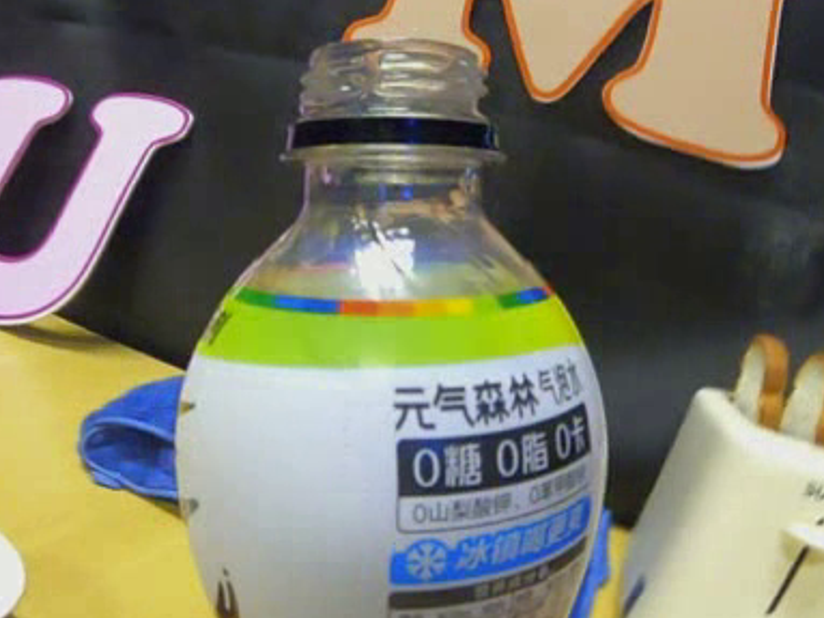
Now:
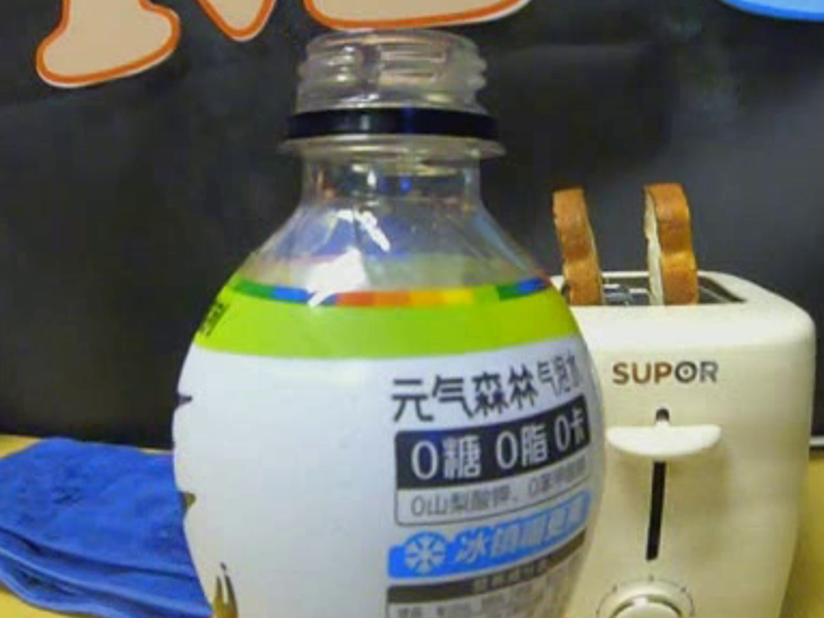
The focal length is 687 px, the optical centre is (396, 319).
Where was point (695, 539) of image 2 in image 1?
[800, 608]
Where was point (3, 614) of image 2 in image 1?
[179, 541]
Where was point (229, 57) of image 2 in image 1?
[519, 109]
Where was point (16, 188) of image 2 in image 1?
[243, 130]
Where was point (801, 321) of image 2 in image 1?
out of view
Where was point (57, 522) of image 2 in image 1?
hidden
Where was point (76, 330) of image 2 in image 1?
hidden
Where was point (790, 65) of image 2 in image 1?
out of view
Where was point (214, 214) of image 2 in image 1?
hidden
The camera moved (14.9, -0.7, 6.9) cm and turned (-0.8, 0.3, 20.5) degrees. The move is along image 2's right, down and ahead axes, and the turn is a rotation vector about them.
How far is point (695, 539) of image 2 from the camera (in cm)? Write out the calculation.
In image 1: (800, 608)
Lens distortion: too large to triangulate
Depth ≈ 24.3 cm
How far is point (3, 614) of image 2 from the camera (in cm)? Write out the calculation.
In image 1: (179, 541)
Lens distortion: too large to triangulate
Depth ≈ 32.0 cm
